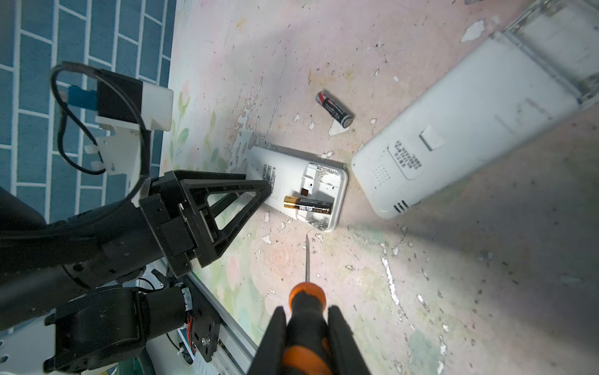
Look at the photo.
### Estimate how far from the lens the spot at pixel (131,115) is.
approximately 6.1 inches

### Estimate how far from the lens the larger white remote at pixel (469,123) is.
approximately 4.6 inches

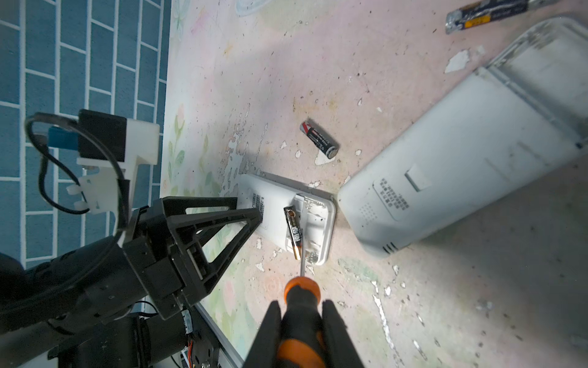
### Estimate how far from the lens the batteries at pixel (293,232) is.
approximately 7.2 inches

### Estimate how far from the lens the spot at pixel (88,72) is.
approximately 17.1 inches

